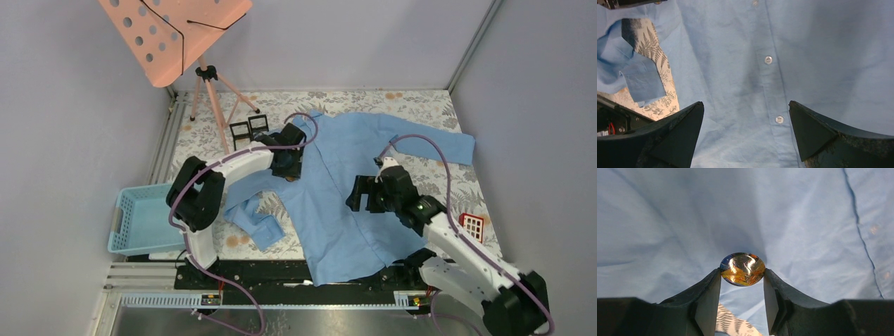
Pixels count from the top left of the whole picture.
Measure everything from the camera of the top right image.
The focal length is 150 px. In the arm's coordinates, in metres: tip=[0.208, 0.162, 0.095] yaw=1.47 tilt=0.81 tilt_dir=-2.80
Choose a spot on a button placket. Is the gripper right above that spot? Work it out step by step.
Button placket: pixel (768, 60)
Going straight down, the gripper lands at: (770, 89)
Gap right in the image ≈ -0.002 m
Gap up in the image ≈ 0.042 m
Image right, in the arm's axes = (cos(yaw), sin(yaw)) = (cos(1.47), sin(1.47)) = (0.101, 0.995)
Image up, in the arm's axes = (-sin(yaw), cos(yaw)) = (-0.995, 0.101)
Move = gap right × image right + gap up × image up = -0.002 × (0.101, 0.995) + 0.042 × (-0.995, 0.101) = (-0.042, 0.002) m
Goal = tip + move = (0.208, 0.162) + (-0.042, 0.002) = (0.166, 0.164) m
Length of the move = √((-0.042)² + 0.002²) = 0.042 m
Lined up (within 0.02 m)? 0.042 ≥ 0.02, so no
